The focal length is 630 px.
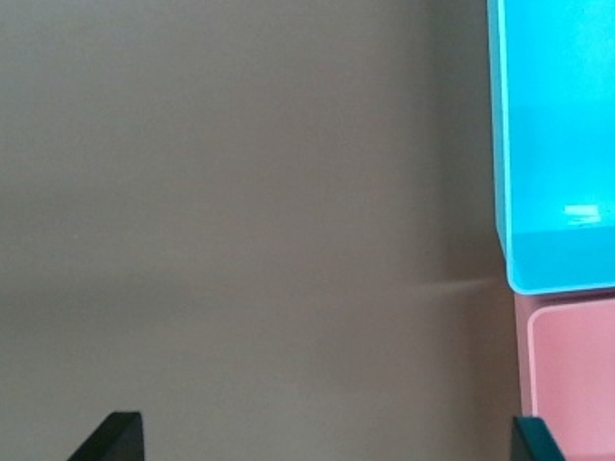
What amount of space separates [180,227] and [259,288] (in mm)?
87

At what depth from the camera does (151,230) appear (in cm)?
55.6

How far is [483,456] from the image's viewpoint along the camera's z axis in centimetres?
59.6

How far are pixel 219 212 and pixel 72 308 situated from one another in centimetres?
16.5

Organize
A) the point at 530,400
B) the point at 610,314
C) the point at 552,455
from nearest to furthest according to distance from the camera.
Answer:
the point at 552,455
the point at 530,400
the point at 610,314

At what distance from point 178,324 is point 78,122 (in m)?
0.20

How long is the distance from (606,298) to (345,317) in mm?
223

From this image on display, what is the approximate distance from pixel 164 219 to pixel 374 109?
20.3 cm

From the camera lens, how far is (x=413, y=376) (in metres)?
0.58

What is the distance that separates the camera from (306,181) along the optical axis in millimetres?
527

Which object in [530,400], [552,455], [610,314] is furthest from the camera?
[610,314]

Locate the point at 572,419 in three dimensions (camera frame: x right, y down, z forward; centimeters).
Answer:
(25.0, 17.9, 57.5)

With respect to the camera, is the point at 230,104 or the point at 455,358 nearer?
the point at 230,104

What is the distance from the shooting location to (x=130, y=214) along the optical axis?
21.76 inches

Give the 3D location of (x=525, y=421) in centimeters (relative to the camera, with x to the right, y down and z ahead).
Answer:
(4.9, 4.3, 13.9)

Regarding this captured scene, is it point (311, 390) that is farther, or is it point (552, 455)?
point (311, 390)

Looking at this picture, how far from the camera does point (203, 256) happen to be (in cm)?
55.9

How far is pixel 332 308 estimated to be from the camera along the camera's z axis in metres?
0.56

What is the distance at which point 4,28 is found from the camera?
1.687ft

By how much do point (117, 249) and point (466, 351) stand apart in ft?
1.06

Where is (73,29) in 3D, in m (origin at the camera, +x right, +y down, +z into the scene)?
(-0.184, -0.159, 0.509)

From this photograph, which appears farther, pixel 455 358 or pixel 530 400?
pixel 455 358

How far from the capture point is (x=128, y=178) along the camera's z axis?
0.54 m
